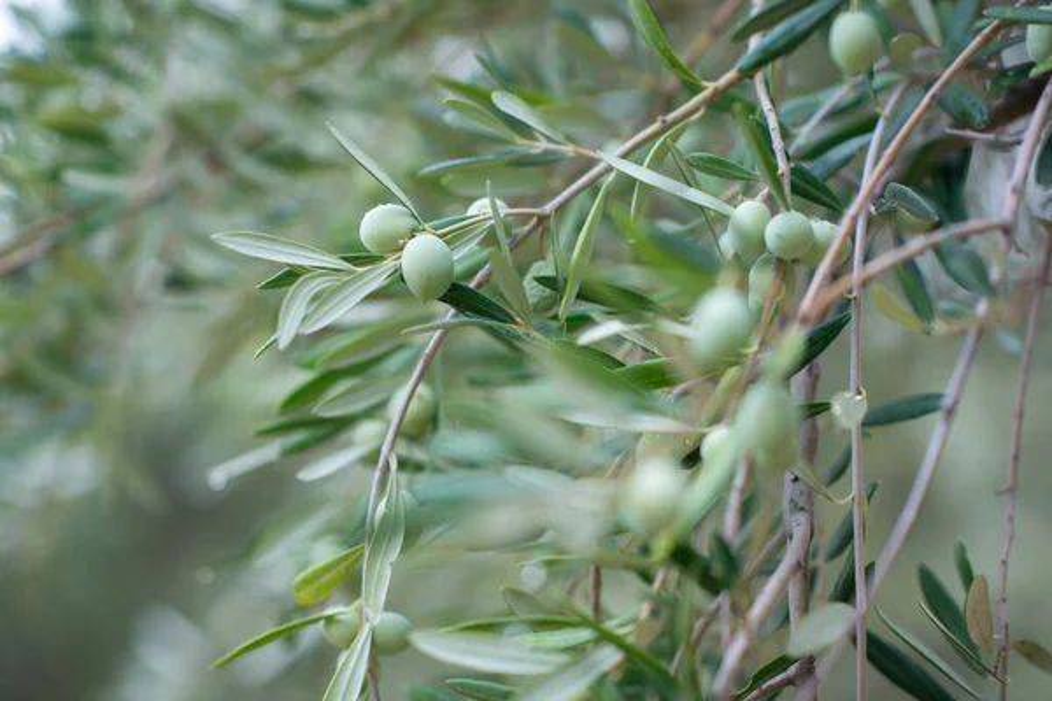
To pick up the olive leaf at (325, 575), how wide is it across?
Answer: 1.0 cm
Width across the narrow green leaf at (486, 652), please.
Answer: 1.0 cm
Report the depth value at the thin twig at (1019, 451).
Answer: 54.3 cm
To grasp the unripe green olive at (721, 328), what opening width is needed?
Answer: 1.6 cm
Give your best guess for how wide the cluster of olive at (414, 246) is.
Answer: 3.3 cm
Need depth of the unripe green olive at (721, 328) from the camera.
Answer: 38.5 cm
